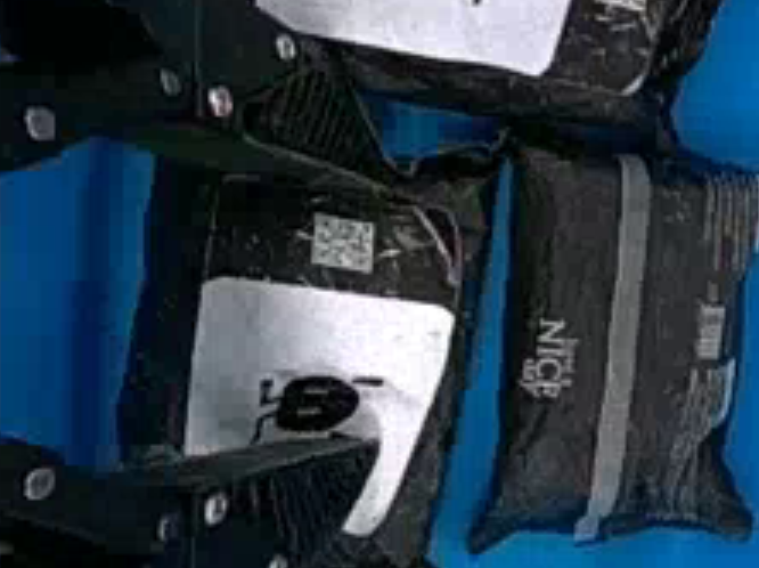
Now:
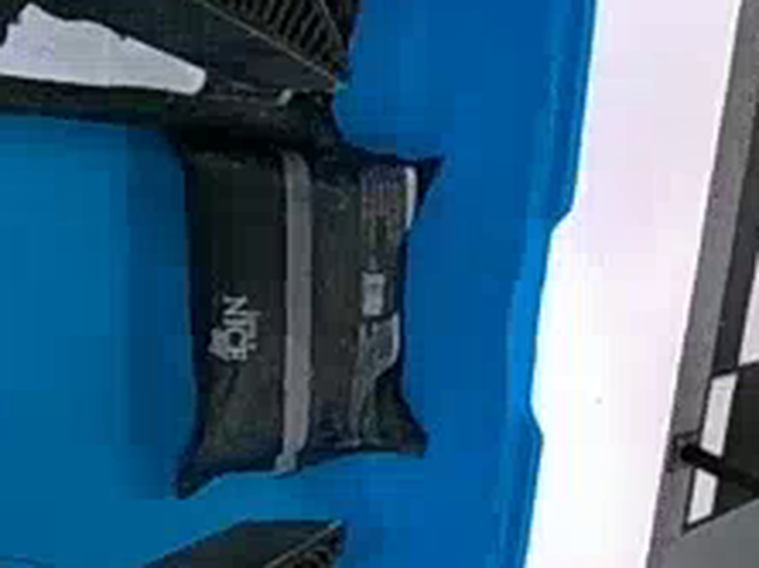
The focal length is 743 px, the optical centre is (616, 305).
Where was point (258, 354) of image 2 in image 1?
[571, 392]
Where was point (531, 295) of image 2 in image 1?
out of view
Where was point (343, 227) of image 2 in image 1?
[682, 244]
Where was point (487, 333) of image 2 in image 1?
out of view
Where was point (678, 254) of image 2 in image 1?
out of view
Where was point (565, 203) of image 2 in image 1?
out of view
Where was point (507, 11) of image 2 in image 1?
out of view
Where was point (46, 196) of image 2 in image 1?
hidden
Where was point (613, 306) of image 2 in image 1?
out of view
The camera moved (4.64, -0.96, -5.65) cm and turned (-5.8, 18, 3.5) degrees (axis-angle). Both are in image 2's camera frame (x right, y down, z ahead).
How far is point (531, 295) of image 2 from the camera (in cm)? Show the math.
Match in image 1: out of view, so can't triangulate
Depth by eye ≈ 27.8 cm
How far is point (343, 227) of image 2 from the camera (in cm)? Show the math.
Match in image 1: (682, 244)
Lens distortion: small
Corrected for the turn = (682, 244) rotated by (5.8, -18, -3.5) degrees = (438, 168)
Disparity in x = 438 − 343 = 95 px
Pixels from centre = 438 − 616 = -178 px
Depth = (focal length × move right − pixels from centre × move ahead) ÷ disparity = (743 × 4.64 − (-178) × (-5.65)) ÷ 95 = (3447.52 − 1005.7) ÷ 95 = 2441.82 ÷ 95 = 25.7 cm
